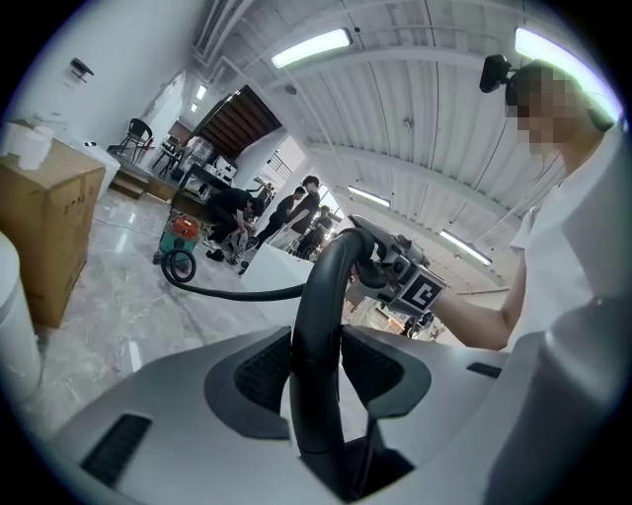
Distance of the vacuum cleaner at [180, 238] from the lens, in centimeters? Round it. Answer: About 98 centimeters
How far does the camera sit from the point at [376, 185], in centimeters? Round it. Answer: About 327 centimeters
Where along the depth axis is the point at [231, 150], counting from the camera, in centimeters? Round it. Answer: About 360 centimeters
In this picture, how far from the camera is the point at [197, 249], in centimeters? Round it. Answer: About 161 centimeters
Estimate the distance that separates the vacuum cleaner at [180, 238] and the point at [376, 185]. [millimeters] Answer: About 3789 millimeters
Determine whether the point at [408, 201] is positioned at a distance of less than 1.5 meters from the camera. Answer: No
